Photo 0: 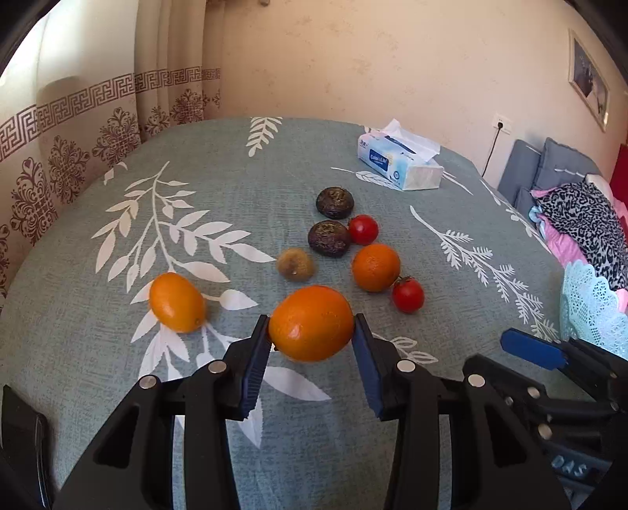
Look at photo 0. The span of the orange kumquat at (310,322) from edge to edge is 4.0 centimetres.
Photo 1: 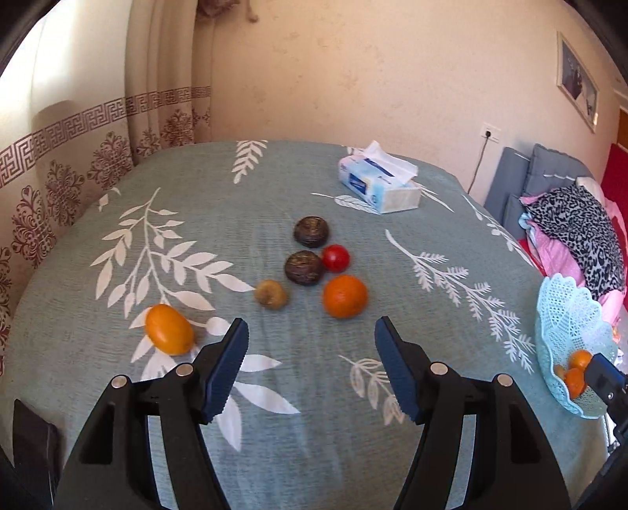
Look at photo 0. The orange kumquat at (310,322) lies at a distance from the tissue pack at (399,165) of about 29.0 centimetres.
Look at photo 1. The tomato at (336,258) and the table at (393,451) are 18.7 centimetres apart.
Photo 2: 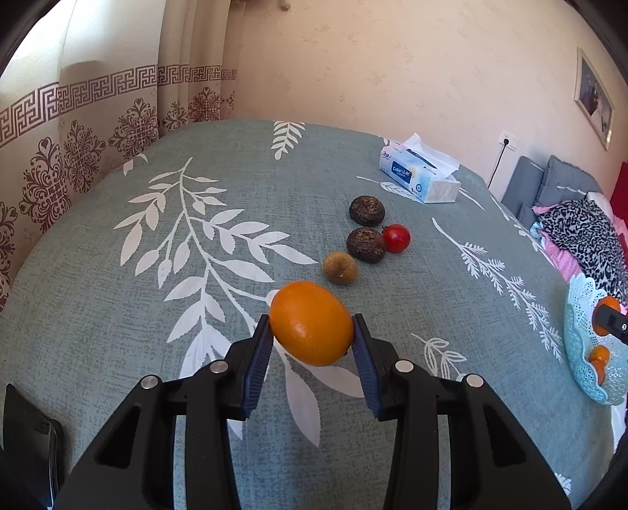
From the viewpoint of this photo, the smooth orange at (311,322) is 10.1 centimetres away.
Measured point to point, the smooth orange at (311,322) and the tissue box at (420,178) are 31.4 centimetres apart.
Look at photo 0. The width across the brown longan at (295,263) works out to 2.9 centimetres.
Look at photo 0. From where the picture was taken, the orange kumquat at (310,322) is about 10.2 centimetres away.
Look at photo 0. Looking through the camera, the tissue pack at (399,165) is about 30.8 centimetres away.
